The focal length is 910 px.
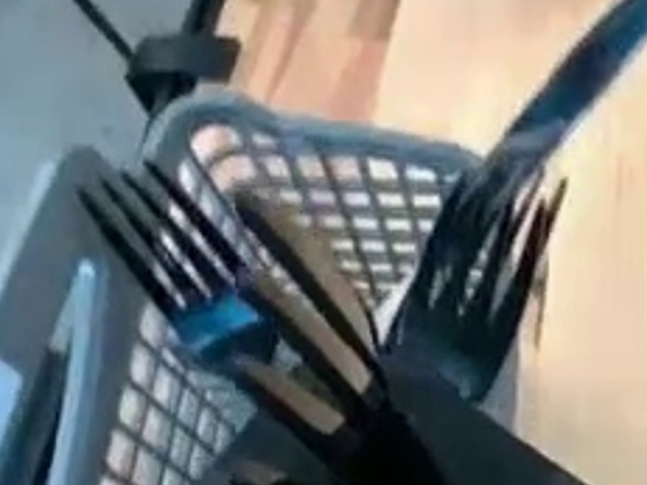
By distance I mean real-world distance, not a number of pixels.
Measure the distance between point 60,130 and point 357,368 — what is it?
142.5cm

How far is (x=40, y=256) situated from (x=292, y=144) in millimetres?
93

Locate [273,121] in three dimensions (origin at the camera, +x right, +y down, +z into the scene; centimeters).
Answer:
(-1.4, -3.3, 25.2)

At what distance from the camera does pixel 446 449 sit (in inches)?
3.14

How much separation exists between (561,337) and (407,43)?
17.0 centimetres

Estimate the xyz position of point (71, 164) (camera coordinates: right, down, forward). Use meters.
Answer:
(-0.056, -0.017, 0.197)

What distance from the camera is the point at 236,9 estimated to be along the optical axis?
1.606 feet

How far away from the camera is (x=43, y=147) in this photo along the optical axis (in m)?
1.432

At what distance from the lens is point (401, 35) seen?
0.454 meters

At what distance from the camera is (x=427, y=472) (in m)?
0.079

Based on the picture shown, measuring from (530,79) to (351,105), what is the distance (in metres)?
0.084

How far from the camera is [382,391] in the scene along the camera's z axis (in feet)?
0.314

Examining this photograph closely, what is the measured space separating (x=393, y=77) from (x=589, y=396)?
180 mm

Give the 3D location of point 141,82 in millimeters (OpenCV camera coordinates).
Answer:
(-98, -85, 480)

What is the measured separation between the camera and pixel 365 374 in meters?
0.099

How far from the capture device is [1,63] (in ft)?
5.094

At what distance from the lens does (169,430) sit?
0.806 ft
